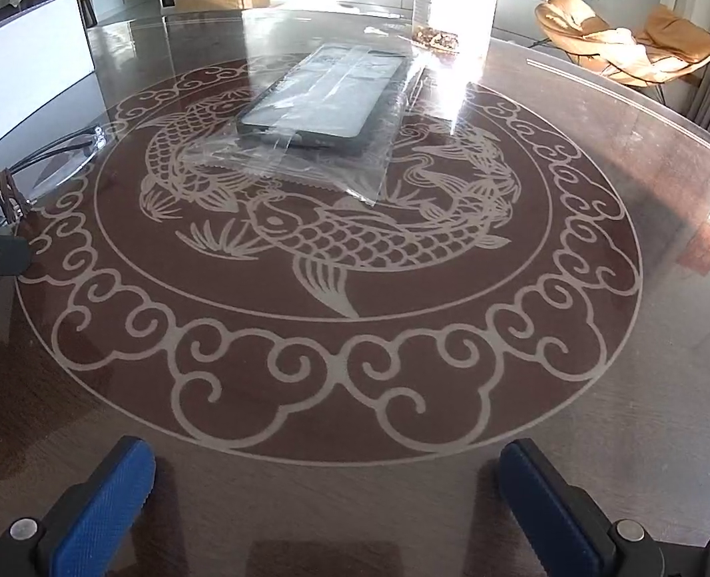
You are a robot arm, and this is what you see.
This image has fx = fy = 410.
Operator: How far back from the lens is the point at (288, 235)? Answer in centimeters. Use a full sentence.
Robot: The estimated depth of the point at (288, 235) from the camera is 17.6 centimeters.
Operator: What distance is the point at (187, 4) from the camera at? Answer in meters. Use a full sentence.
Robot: Relative to the camera, the point at (187, 4) sits at a depth of 2.227 meters.
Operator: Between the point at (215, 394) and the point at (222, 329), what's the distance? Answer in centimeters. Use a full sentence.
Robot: A string stretched from the point at (215, 394) to the point at (222, 329) would measure 2.6 centimeters.
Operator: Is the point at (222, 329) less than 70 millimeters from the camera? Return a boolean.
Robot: False
